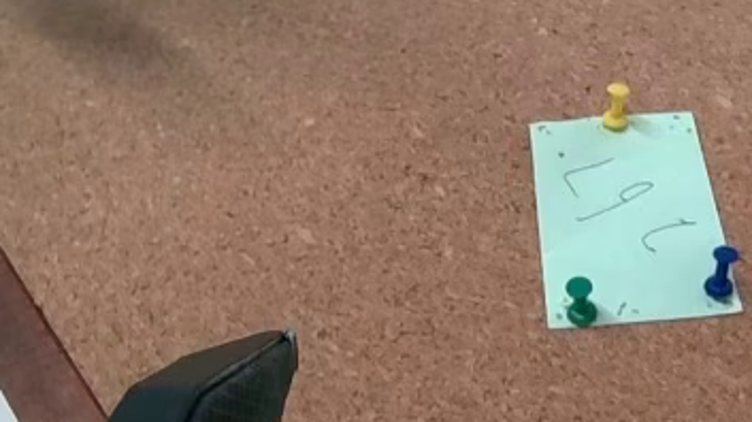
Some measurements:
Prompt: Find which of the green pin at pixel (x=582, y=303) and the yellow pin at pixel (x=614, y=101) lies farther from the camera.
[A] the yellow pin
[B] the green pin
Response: [A]

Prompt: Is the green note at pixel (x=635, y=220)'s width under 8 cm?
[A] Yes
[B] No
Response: [A]

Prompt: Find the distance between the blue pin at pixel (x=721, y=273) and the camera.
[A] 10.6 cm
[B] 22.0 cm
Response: [B]

